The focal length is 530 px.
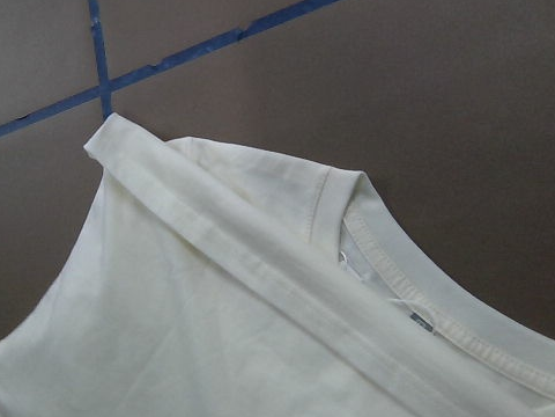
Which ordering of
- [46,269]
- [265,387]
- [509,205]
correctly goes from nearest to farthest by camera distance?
1. [509,205]
2. [265,387]
3. [46,269]

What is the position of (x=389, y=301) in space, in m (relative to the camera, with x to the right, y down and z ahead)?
(0.066, 0.055, 0.322)

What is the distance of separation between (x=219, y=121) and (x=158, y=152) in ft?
0.169

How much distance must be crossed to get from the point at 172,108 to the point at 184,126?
18 millimetres

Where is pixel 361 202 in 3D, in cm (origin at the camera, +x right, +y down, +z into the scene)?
(5.2, -0.4, 33.3)

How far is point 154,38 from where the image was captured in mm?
408

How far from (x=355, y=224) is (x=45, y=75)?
301 mm

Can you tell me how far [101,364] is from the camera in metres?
0.391

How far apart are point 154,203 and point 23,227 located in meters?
0.139

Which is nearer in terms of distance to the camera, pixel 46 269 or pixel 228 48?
pixel 228 48

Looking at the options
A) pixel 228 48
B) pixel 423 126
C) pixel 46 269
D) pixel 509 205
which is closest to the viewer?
pixel 509 205

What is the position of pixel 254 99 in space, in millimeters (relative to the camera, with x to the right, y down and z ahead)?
(-16, -76, 371)

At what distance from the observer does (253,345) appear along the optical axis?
0.353 meters

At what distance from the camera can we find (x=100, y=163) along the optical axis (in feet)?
1.367

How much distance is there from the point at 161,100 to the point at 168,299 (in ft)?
0.488

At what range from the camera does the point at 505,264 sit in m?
0.300

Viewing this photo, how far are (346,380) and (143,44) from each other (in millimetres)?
286

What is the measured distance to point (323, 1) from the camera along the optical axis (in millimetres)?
357

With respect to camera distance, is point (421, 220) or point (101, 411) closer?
point (421, 220)

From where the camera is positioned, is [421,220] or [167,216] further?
[167,216]

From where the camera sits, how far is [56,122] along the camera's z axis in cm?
44.1

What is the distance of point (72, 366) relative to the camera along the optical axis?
40.2 cm

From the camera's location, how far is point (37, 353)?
0.418 m
